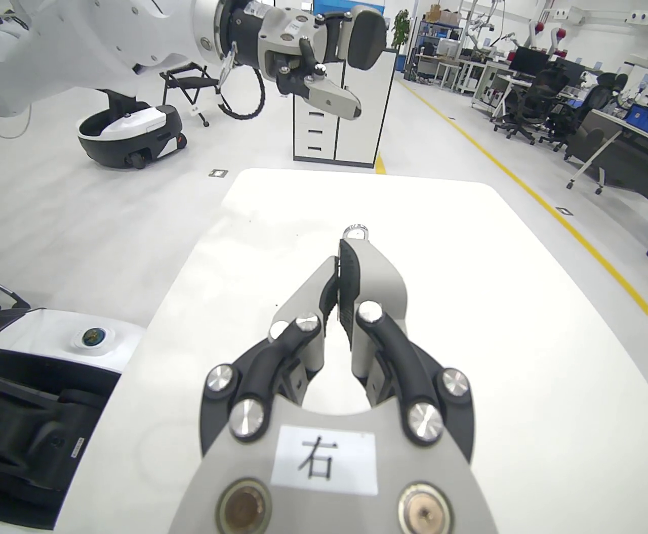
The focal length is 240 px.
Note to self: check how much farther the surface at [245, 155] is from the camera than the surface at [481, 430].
Close to 203 cm.
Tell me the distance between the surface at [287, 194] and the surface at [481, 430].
~47 cm
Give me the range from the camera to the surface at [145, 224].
Close to 143 cm.
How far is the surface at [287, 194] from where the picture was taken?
Around 50 cm.
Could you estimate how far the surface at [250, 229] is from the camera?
Its depth is about 41 cm.
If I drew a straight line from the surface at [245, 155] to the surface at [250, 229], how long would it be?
Somewhere around 214 cm.
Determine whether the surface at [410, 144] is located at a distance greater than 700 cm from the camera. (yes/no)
No
